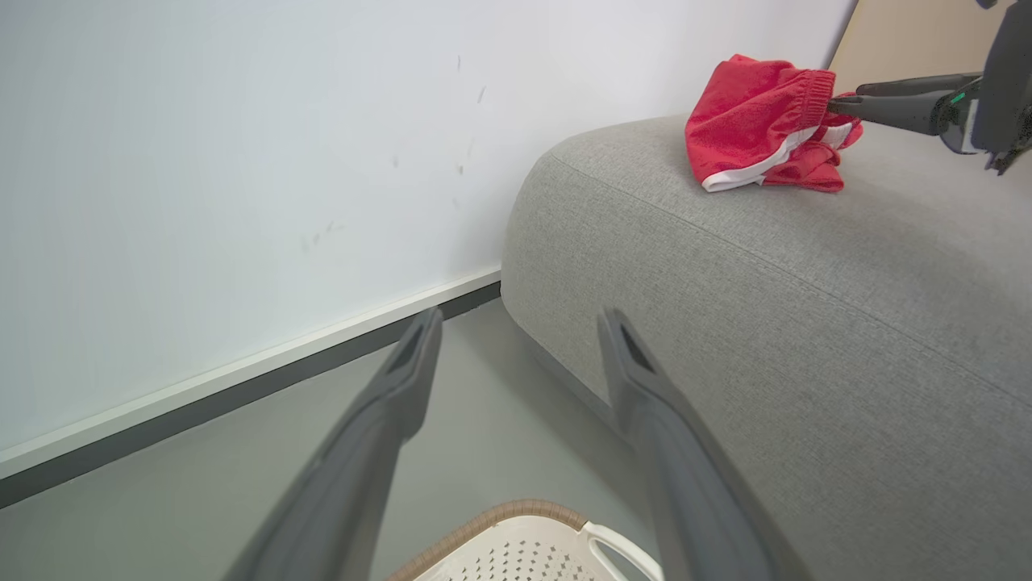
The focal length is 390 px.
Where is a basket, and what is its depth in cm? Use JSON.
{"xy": [528, 541], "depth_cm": 31.9}
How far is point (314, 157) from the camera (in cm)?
40.0
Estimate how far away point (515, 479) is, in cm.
46.2
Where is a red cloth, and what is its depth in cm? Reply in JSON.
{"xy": [764, 135], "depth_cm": 31.3}
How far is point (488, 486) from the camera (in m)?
0.451
